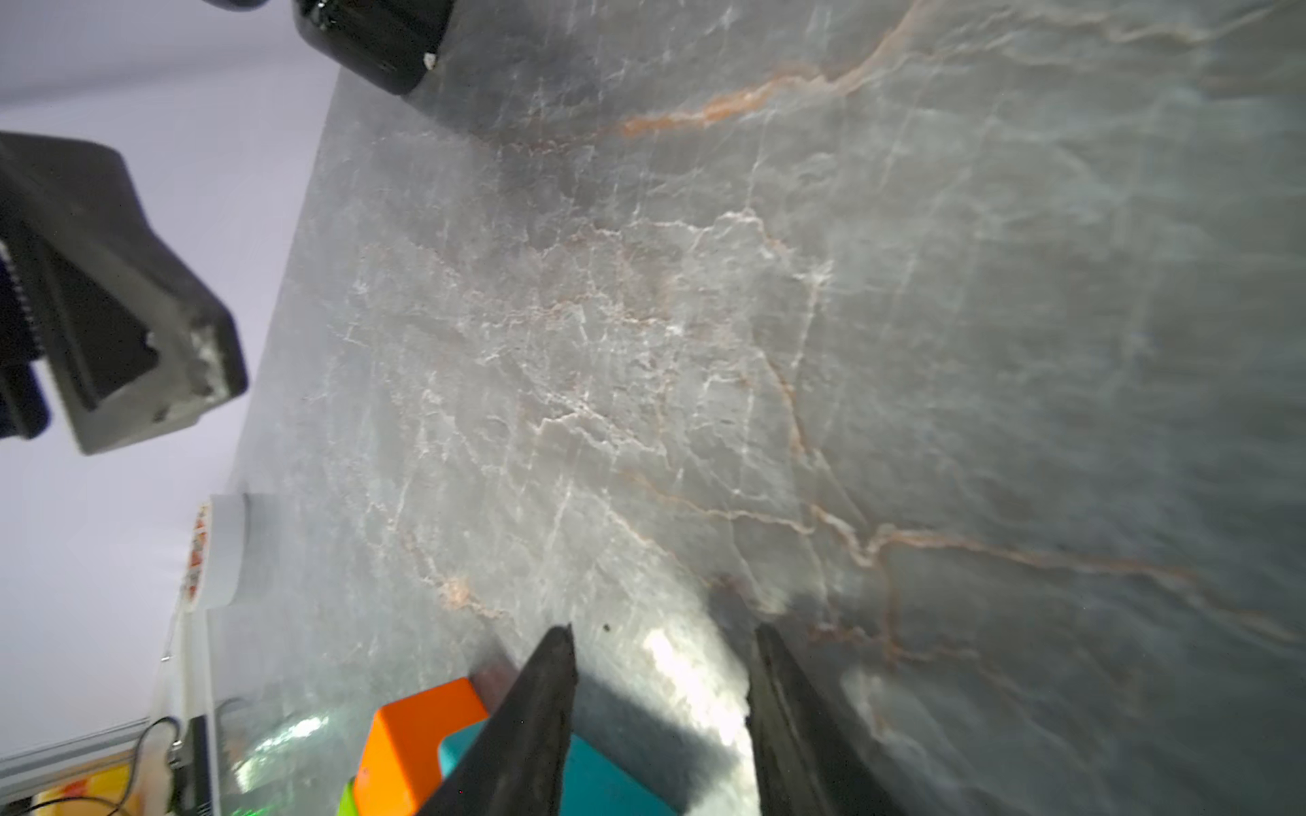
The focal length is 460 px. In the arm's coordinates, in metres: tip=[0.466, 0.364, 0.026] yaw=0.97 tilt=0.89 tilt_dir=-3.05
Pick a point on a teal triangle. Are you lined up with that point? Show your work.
Teal triangle: at (613, 776)
Spot straight below the gripper: (697, 639)
Offset right in the picture ≈ -0.023 m
Offset up in the picture ≈ -0.034 m
Picture right, in the arm's axes = (cos(yaw), sin(yaw)) = (cos(0.97), sin(0.97)) = (0.565, 0.825)
Picture up, in the arm's axes = (-sin(yaw), cos(yaw)) = (-0.825, 0.565)
Move = offset right × picture right + offset up × picture up = -0.023 × (0.565, 0.825) + (-0.034) × (-0.825, 0.565) = (0.015, -0.038) m
Goal = tip + move = (0.466, 0.364) + (0.015, -0.038) = (0.481, 0.326) m
Length of the move = √(0.015² + (-0.038)²) = 0.041 m
Lined up (within 0.02 m)? 0.041 ≥ 0.02, so no
